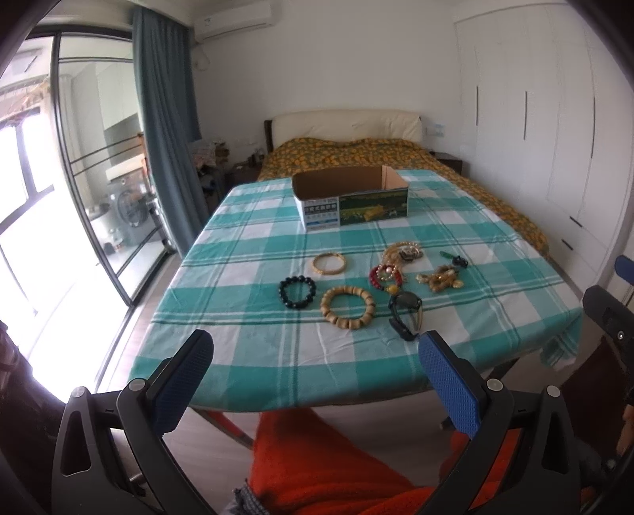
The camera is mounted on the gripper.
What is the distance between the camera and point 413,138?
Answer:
Around 2.24 meters
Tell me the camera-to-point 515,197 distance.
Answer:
Around 1.65 meters
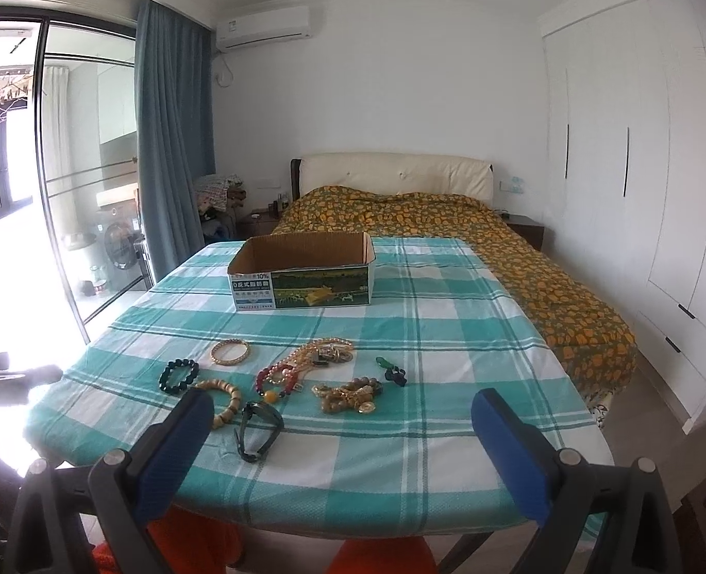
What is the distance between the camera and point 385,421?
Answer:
Around 0.36 meters
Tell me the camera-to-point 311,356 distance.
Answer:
Around 0.46 meters
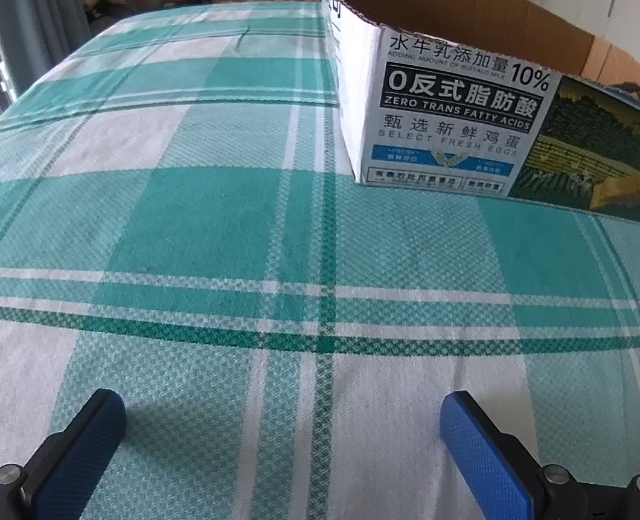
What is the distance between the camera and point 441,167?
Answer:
Around 0.17 meters
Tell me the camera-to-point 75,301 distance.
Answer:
Around 0.12 meters
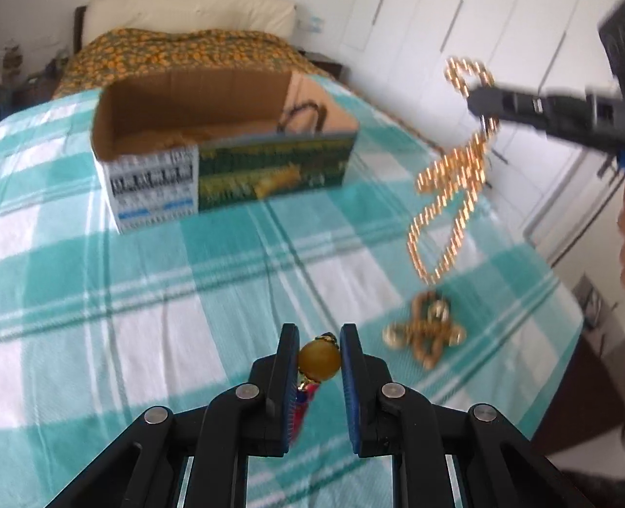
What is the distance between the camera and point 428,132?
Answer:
Around 1.93 meters
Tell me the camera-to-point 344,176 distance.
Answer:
Around 0.36 meters
